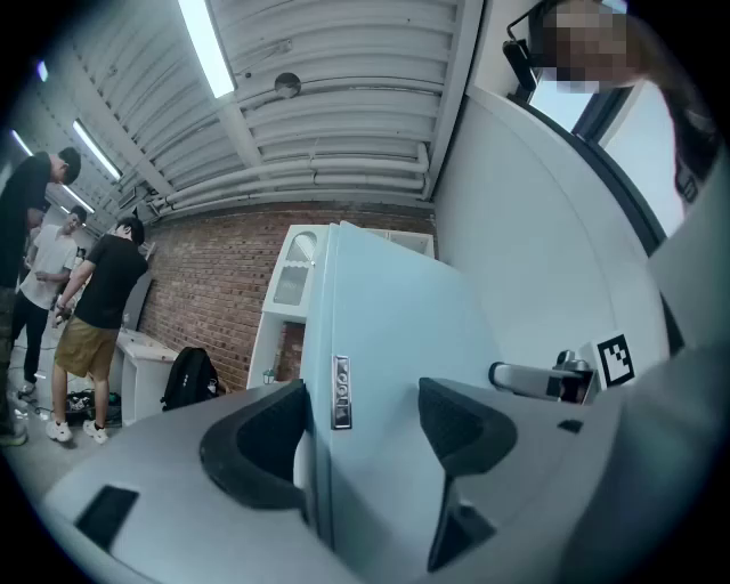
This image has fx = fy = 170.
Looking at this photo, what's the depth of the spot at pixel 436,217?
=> The camera is 1.59m from the spot at pixel 436,217.
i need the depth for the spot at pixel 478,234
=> It's roughly 0.84m from the lens.
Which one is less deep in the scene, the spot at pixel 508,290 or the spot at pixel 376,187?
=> Should be the spot at pixel 508,290.
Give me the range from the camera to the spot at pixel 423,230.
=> I'd estimate 1.52m.
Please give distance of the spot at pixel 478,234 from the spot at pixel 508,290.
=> Best guess: 0.41m.
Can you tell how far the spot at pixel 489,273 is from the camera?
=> 0.72m from the camera.
